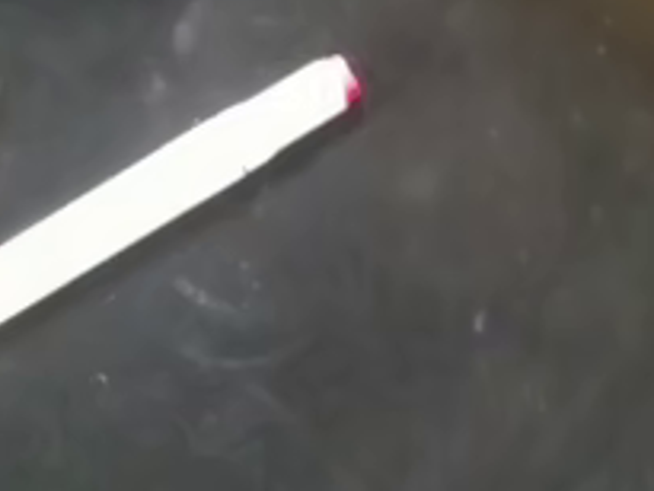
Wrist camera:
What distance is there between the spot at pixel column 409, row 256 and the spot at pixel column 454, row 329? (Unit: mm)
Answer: roughly 22mm
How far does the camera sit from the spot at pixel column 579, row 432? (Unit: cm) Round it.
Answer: roughly 26cm
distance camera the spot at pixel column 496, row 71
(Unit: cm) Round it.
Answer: roughly 29cm
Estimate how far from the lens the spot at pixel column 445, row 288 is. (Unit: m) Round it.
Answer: roughly 0.27m
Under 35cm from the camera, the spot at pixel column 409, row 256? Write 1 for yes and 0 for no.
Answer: 1
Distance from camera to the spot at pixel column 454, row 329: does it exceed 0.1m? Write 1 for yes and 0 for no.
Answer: 1
